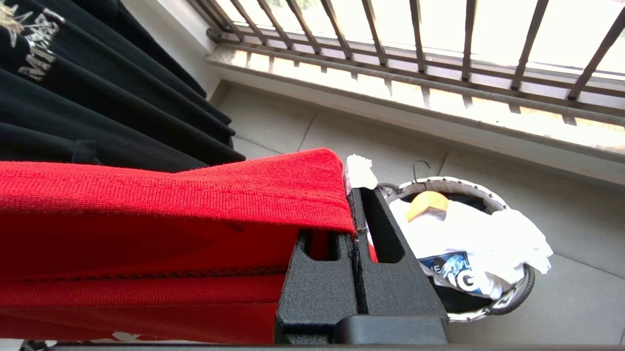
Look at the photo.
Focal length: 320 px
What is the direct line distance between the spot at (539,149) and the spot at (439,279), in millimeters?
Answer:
approx. 509 mm
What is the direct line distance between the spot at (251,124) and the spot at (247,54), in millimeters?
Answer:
approx. 369 mm
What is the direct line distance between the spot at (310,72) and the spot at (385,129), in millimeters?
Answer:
approx. 390 mm
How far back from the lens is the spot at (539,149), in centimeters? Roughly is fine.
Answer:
approx. 92 cm
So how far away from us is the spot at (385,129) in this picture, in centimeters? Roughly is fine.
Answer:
approx. 133 cm
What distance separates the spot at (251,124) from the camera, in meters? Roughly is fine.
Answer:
approx. 1.67 m
